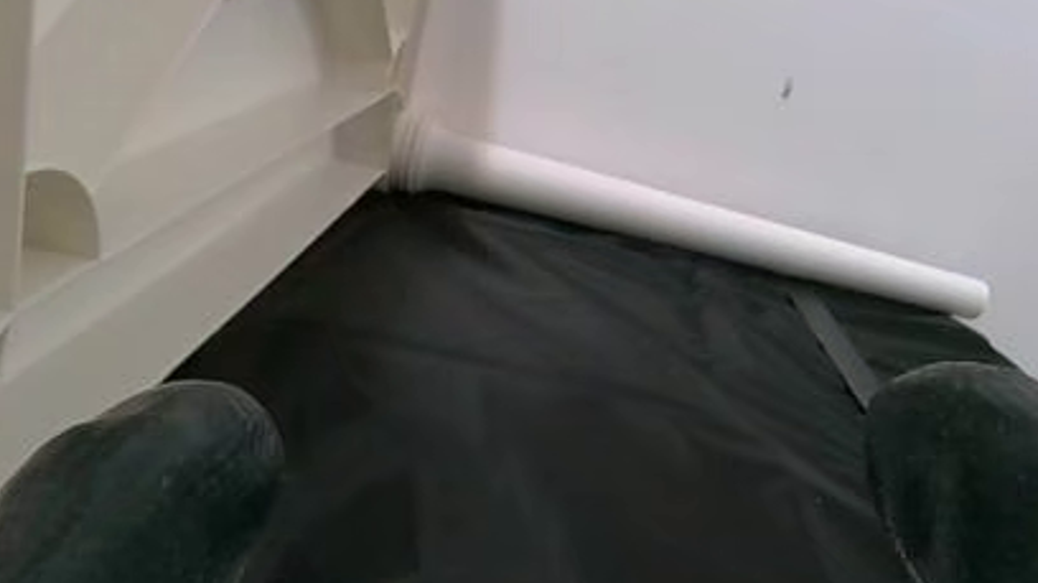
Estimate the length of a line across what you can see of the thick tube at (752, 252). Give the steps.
Real span ~ 36.0 cm
Edge pixels: (395, 149), (972, 316)
Span in the image = sqrt((972 - 395)**2 + (316 - 149)**2) = 601 px
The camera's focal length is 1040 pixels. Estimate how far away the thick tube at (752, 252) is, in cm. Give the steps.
Depth = focal length * real span / span in the image = 1040 * 36.0 / 601 = 62.3 cm
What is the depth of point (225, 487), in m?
0.087
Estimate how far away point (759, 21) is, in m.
0.596
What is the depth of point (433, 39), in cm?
61.1
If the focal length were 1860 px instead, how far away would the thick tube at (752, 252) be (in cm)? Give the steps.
Depth = focal length * real span / span in the image = 1860 * 36.0 / 601 = 111.4 cm
